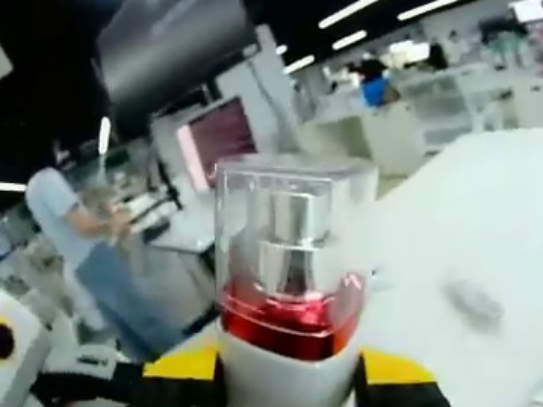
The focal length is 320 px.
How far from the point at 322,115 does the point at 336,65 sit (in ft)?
5.304

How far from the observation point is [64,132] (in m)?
3.666

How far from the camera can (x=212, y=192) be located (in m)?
0.904

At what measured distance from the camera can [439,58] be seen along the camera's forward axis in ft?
12.314

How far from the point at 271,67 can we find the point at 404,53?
1.992 meters

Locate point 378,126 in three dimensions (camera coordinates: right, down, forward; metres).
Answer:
(0.972, -0.706, 2.755)

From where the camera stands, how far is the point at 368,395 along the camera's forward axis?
73 mm

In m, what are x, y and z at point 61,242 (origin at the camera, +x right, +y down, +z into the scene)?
(-0.874, 0.161, 1.119)

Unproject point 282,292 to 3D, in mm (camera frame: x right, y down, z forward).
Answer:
(2, 21, 75)

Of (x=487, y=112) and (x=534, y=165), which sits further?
(x=487, y=112)

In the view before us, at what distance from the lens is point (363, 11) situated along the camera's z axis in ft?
13.537

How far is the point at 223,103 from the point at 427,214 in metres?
0.526

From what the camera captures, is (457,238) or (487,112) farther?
(487,112)

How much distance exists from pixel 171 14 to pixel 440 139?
5.848 ft

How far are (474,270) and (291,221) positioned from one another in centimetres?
44.2

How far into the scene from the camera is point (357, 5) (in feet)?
13.356

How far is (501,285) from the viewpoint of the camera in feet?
1.101

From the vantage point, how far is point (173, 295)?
177.4cm

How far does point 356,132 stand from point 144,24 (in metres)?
3.098

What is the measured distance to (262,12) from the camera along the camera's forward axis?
4.133 metres

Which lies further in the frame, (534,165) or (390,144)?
(390,144)

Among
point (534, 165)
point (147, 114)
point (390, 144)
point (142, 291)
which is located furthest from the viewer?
point (390, 144)

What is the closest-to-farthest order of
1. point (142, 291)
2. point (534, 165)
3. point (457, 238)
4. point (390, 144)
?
point (457, 238)
point (534, 165)
point (142, 291)
point (390, 144)
